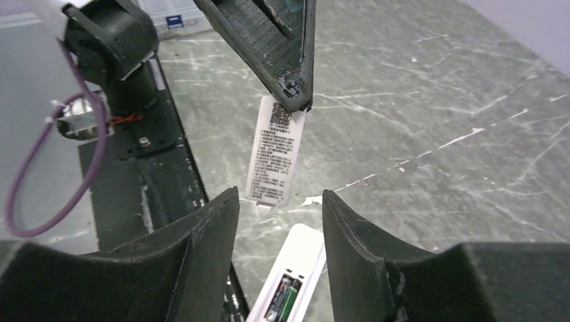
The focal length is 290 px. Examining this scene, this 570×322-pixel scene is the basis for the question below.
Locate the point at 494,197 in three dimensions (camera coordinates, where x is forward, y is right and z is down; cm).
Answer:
(39.3, 27.8, 5.2)

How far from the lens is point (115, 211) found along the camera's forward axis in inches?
13.10

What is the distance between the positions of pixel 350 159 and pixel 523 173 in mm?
257

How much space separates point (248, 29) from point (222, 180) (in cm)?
25.6

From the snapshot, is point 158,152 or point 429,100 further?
point 429,100

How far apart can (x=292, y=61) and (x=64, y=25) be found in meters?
0.290

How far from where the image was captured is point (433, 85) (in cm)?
51.2

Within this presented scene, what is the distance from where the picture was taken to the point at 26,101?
412 millimetres

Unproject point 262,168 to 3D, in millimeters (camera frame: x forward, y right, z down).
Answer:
(152, -14, 4)

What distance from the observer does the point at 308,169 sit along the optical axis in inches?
15.46

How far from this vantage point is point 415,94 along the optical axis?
494 mm

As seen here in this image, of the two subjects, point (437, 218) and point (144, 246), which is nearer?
point (144, 246)

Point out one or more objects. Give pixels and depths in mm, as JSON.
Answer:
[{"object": "cover panel", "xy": [272, 151], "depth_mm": 151}, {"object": "batteries", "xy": [282, 300], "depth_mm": 283}]

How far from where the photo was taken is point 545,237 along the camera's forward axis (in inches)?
14.41

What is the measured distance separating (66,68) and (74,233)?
290mm

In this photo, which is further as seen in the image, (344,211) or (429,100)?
(429,100)

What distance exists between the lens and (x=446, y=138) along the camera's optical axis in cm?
44.5

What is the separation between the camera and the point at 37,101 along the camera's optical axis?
0.413m
